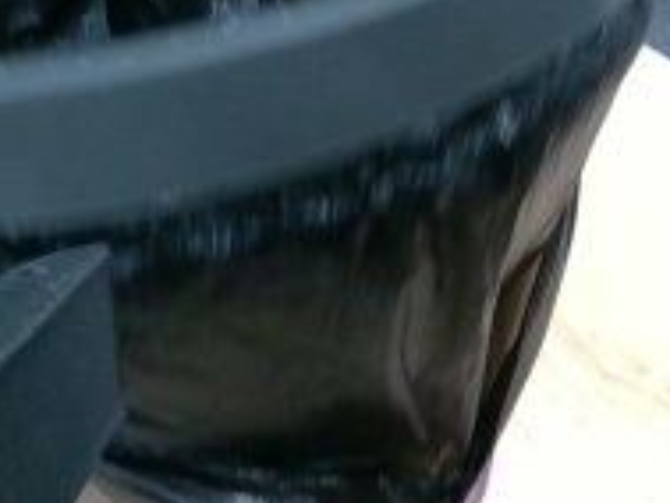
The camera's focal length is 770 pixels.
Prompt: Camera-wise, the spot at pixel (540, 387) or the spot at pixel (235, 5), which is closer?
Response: the spot at pixel (235, 5)

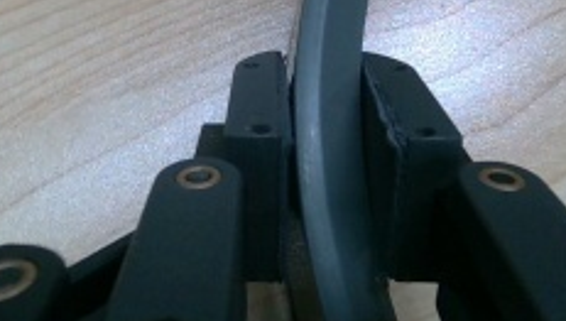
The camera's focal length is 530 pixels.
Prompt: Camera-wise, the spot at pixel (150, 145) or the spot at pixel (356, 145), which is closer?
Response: the spot at pixel (356, 145)

